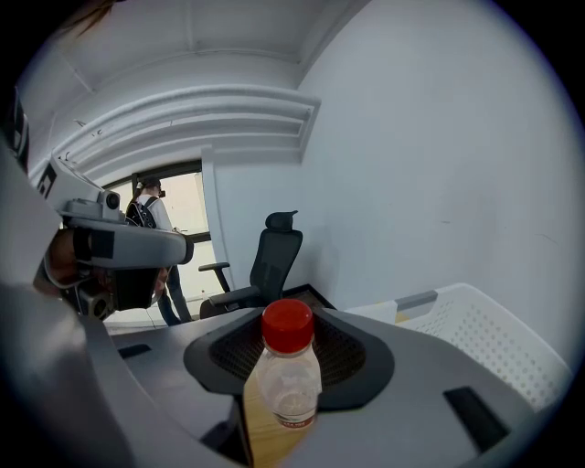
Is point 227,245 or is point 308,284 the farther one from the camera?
Point 308,284
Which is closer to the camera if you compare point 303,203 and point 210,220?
Point 210,220
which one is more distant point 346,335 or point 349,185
Point 349,185
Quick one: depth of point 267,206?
~4.9 feet
